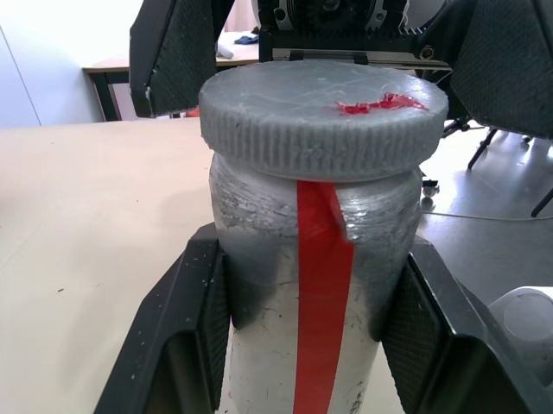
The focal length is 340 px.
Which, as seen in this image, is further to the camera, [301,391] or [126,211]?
[126,211]

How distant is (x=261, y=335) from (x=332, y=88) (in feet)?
0.178

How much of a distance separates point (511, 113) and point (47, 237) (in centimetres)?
41.1

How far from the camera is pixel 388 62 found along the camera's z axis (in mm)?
117

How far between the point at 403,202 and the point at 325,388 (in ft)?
0.162

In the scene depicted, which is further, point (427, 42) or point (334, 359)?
point (427, 42)

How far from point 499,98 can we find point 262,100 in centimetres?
5.7

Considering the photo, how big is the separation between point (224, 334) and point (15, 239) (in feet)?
1.274

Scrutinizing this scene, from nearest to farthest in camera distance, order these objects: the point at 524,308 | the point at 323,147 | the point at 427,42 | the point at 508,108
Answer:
the point at 323,147 → the point at 508,108 → the point at 427,42 → the point at 524,308

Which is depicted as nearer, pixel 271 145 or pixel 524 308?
pixel 271 145

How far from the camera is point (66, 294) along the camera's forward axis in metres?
0.285

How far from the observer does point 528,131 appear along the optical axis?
69mm

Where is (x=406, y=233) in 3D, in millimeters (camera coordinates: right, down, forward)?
(25, 5, 65)

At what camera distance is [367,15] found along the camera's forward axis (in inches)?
4.43

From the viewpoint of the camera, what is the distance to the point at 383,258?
0.209 feet

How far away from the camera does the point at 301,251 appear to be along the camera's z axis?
0.199 feet

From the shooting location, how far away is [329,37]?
0.117 m

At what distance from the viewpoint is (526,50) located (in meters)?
0.069

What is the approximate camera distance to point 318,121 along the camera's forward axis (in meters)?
0.053

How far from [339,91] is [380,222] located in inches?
1.02

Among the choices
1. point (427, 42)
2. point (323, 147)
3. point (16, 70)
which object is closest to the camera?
point (323, 147)

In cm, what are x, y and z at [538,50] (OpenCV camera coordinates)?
(5.1, -3.1, 6.5)

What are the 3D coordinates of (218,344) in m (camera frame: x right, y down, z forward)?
(-0.012, 0.029, 0.070)
